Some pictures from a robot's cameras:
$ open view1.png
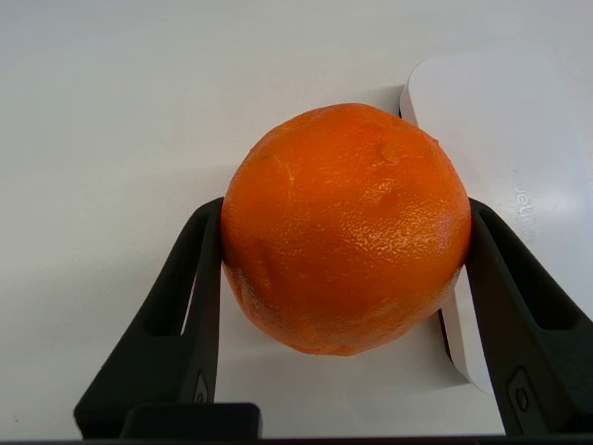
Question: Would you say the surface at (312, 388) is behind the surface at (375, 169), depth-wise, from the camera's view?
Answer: Yep.

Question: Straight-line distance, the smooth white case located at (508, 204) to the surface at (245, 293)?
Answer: 10.1 centimetres.

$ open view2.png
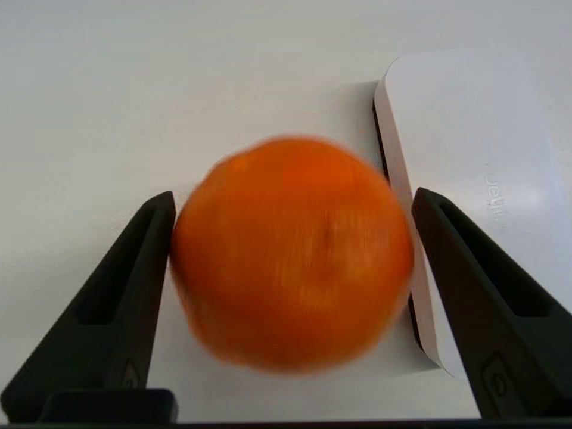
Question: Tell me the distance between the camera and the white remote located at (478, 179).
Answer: 15.0 centimetres.

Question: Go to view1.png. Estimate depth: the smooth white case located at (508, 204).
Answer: 14.2 centimetres.

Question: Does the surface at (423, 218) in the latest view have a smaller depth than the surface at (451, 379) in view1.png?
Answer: Yep.

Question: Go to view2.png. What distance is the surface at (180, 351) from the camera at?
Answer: 15.8 centimetres.

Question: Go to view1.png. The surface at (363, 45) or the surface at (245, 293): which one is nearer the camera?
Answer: The surface at (245, 293).

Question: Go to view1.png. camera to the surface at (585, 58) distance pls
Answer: 18.5 centimetres.

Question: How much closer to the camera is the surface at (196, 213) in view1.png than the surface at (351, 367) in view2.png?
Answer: 5.1 centimetres.

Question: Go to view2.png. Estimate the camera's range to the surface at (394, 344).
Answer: 17.0 centimetres.

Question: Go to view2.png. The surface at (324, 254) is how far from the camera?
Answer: 8.5 centimetres.

